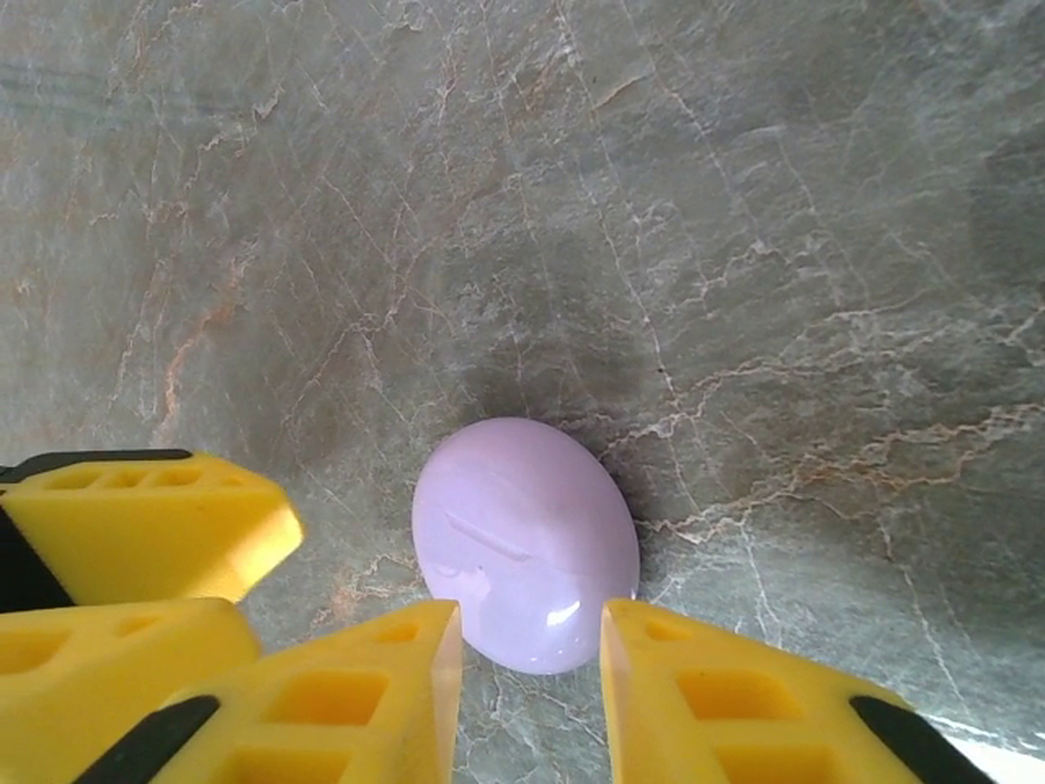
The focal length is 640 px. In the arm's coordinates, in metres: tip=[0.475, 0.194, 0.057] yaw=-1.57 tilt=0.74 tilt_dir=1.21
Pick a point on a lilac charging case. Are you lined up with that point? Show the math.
Lilac charging case: pixel (524, 530)
Spot straight below the gripper: (597, 581)
Gap right in the image ≈ -0.012 m
Gap up in the image ≈ 0.007 m
Image right, in the arm's axes = (cos(yaw), sin(yaw)) = (cos(-1.57), sin(-1.57)) = (0.001, -1.000)
Image up, in the arm's axes = (-sin(yaw), cos(yaw)) = (1.000, 0.001)
Move = gap right × image right + gap up × image up = -0.012 × (0.001, -1.000) + 0.007 × (1.000, 0.001) = (0.007, 0.012) m
New position = tip + move = (0.475, 0.194) + (0.007, 0.012) = (0.482, 0.206) m
Distance to move = √(0.007² + 0.012²) = 0.014 m
Lined up (within 0.02 m)? 0.014 < 0.02, so yes
